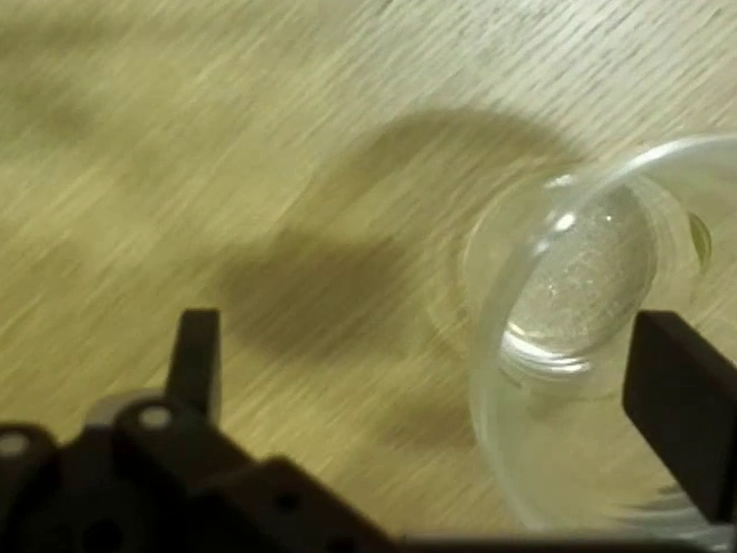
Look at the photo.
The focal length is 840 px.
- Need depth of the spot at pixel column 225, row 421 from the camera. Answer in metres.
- 0.243 metres.
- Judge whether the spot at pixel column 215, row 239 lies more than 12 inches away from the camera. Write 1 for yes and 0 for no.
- 0
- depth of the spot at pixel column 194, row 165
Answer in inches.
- 8.5 inches.
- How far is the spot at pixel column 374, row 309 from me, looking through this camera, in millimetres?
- 240 millimetres.
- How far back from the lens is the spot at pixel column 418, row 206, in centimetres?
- 23.3 centimetres.
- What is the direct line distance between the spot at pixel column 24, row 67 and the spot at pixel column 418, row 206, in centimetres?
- 11.0 centimetres.
